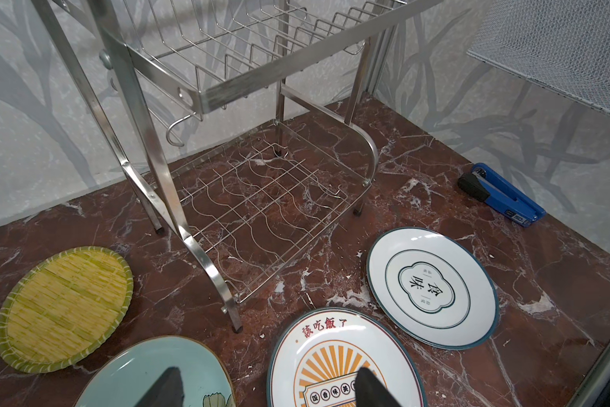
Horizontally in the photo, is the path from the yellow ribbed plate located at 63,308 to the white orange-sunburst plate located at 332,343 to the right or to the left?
right
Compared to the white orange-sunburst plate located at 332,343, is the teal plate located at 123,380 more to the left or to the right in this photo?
left
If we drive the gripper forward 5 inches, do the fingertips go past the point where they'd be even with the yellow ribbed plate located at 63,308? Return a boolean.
false
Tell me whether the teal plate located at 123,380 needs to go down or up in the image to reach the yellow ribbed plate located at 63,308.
up
